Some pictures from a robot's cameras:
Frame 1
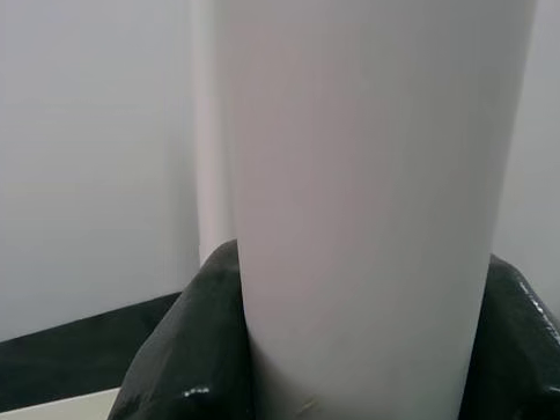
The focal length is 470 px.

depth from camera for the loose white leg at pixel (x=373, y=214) Roughly 53 millimetres.
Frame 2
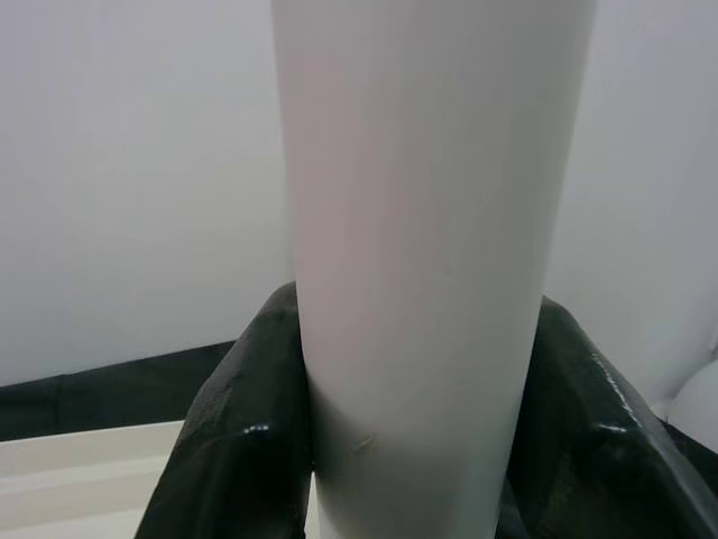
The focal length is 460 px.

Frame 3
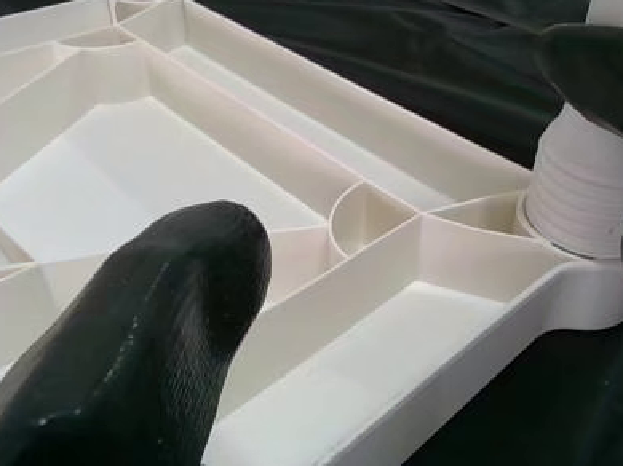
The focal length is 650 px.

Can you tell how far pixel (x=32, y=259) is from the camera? Its depth is about 247 millimetres.
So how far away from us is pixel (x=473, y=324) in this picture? I'd estimate 209 millimetres.
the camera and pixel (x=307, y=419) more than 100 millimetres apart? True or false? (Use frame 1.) false
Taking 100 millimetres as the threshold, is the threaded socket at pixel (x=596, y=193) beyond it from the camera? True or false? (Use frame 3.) true
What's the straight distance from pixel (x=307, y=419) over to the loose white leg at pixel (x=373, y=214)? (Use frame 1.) ~30 millimetres
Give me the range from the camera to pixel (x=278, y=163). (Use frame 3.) 280 millimetres or so.
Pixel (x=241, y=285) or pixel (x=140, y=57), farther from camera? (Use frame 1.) I think pixel (x=140, y=57).
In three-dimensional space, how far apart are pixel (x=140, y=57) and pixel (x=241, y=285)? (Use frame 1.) Somewhere around 398 millimetres.
